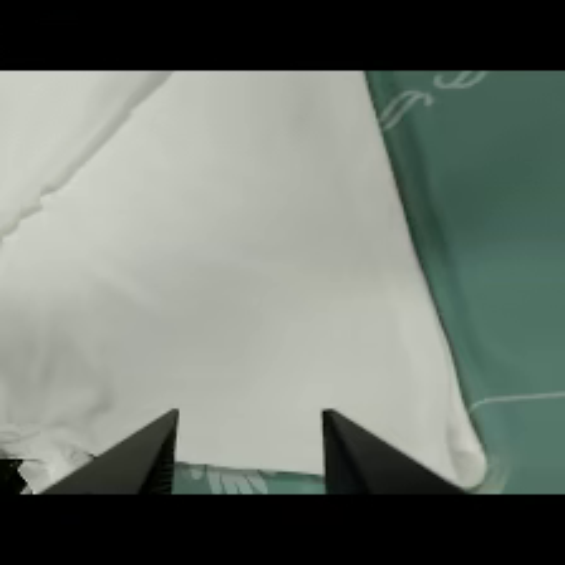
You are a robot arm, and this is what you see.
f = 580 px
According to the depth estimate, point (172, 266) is 36.0 centimeters from the camera.
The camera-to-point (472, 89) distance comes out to 19.8 centimeters.
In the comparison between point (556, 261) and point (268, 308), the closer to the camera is point (556, 261).
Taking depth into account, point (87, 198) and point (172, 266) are 9.6 centimeters apart.
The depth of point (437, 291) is 23.3 centimeters.
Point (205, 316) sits 35.3 centimeters from the camera.
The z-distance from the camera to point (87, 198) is 40.6 centimeters.
